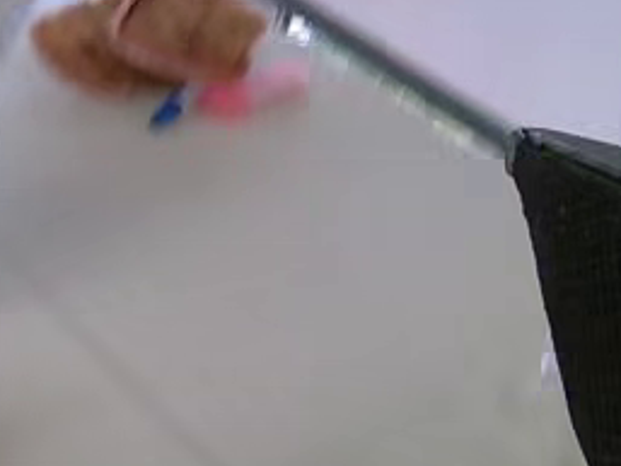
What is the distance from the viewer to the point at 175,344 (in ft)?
1.55

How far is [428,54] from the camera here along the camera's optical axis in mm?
928

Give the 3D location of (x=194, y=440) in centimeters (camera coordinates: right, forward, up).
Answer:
(-5.1, 42.8, -9.0)

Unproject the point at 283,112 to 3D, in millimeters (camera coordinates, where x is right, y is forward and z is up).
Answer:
(-20, 724, 91)

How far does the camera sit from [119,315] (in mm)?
477

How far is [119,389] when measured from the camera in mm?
438

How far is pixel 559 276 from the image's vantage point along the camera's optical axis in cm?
9.7

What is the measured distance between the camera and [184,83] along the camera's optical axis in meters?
0.68

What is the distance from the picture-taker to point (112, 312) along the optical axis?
477 millimetres

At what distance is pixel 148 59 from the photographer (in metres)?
0.61

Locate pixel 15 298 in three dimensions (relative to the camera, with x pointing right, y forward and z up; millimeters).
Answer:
(-145, 462, -33)

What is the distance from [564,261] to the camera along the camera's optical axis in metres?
0.10
